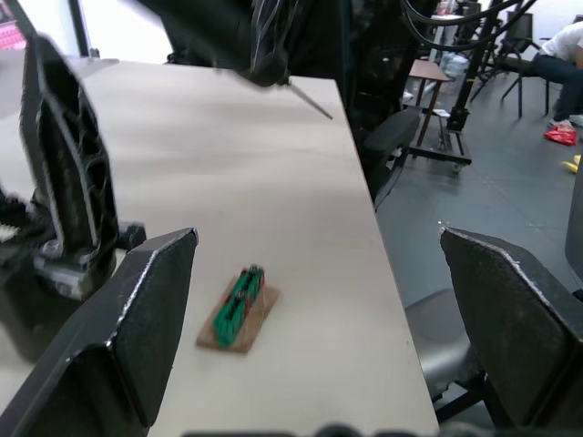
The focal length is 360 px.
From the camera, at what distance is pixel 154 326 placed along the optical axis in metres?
0.070

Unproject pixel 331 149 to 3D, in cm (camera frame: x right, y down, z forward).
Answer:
(4.4, -7.5, 40.3)

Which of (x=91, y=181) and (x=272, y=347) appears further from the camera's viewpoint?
(x=272, y=347)

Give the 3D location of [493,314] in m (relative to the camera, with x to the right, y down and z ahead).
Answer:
(0.043, 0.021, 0.075)

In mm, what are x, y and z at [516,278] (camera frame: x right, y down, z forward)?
(44, 12, 69)

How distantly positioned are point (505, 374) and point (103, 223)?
139mm

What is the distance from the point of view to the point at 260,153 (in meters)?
0.380

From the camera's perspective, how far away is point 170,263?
0.267 feet

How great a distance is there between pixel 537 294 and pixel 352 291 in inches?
6.37

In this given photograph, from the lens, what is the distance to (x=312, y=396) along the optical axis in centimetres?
16.5

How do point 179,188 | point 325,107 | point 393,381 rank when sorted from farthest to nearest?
point 325,107
point 179,188
point 393,381

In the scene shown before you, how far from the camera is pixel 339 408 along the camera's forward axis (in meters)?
0.161

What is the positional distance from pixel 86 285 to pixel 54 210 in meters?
0.031

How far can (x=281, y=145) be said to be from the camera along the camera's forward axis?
15.77 inches

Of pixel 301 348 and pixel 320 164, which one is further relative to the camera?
pixel 320 164

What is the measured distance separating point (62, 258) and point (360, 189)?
0.251 meters

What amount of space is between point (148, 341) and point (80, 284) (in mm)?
85

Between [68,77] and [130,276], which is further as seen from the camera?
[68,77]

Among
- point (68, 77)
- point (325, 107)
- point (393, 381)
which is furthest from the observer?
point (325, 107)

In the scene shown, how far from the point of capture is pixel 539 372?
62mm

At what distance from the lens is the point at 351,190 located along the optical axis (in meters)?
0.329

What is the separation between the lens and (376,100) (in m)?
0.945
